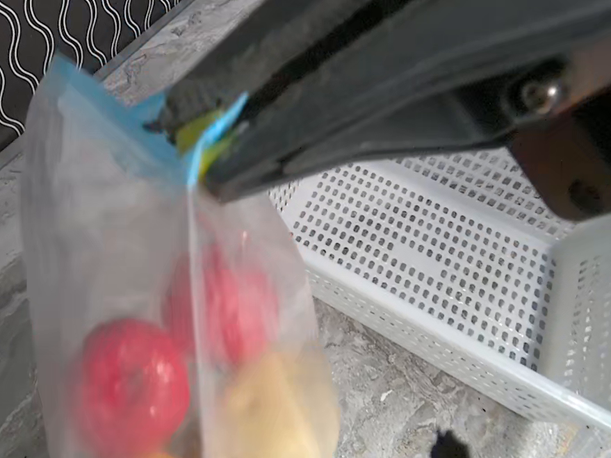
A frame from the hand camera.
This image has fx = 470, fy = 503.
[INFO] straight-line distance the spot at 532,290 to the spot at 470,363 (mm): 170
[INFO] distance camera to the spot at 528,399 (mm): 406
[INFO] the spot at 358,285 z-depth (mm): 370
[INFO] the spot at 409,333 ↔ the spot at 358,285 distance (mm): 75
[INFO] d(the spot at 528,399, the spot at 492,221) (mm): 216
[INFO] proximity winner the spot at 492,221 vs the spot at 409,333: spot at 409,333
[INFO] the spot at 402,402 depth estimate (mm): 440
[INFO] farther object (the spot at 532,290 | the spot at 470,363): spot at 532,290
